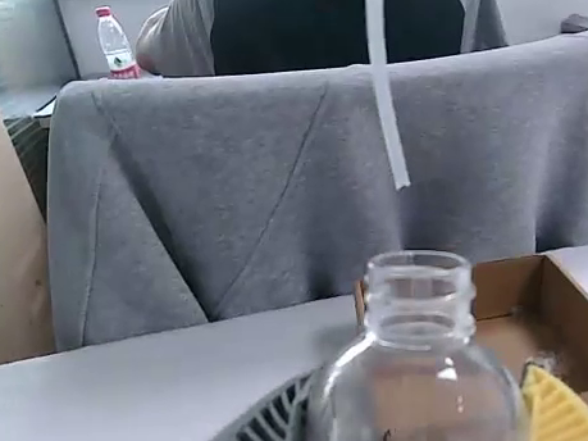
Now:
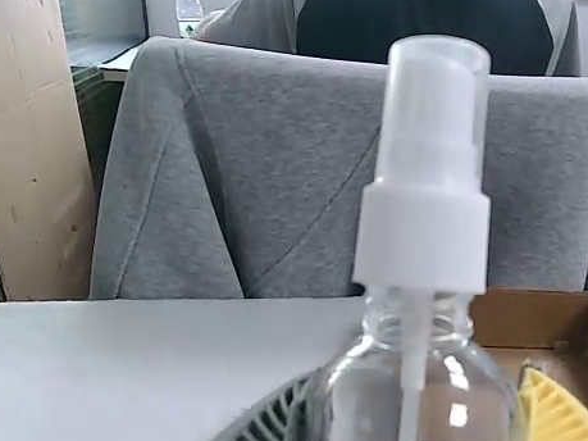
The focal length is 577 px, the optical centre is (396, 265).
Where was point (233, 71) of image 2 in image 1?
[150, 104]
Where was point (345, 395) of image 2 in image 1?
moved
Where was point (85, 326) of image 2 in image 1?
[55, 379]
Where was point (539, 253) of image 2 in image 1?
[487, 224]
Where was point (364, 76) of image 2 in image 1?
[280, 86]
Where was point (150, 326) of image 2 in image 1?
[120, 366]
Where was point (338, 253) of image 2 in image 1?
[293, 261]
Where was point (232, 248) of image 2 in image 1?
[187, 275]
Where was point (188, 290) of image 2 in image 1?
[152, 324]
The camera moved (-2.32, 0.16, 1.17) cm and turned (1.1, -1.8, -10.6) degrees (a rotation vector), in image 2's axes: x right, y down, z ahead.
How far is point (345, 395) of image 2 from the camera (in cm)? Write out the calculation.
Same point in image 1: it moved, so can't triangulate
Depth ≈ 12.8 cm
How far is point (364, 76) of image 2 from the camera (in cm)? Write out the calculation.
Same point in image 1: (280, 86)
Lens distortion: small
With the camera's turn undone = (280, 86) rotated by (-1.1, 1.8, 10.6) degrees = (333, 82)
Shift in x = 333 − 364 = -31 px
Pixels from centre = 333 − 396 = -63 px
Depth = (focal length × move right − pixels from centre × move ahead) ÷ shift = (577 × (-2.32) − (-63) × 1.17) ÷ (-31) = (-1338.64 − (-73.71)) ÷ (-31) = -1264.93 ÷ (-31) = 40.8 cm
